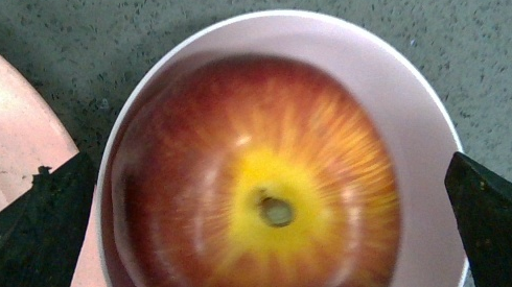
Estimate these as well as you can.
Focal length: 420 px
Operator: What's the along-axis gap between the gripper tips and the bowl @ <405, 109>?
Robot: approximately 0.033 m
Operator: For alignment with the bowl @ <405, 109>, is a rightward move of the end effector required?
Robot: yep
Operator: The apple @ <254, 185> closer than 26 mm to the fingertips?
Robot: yep
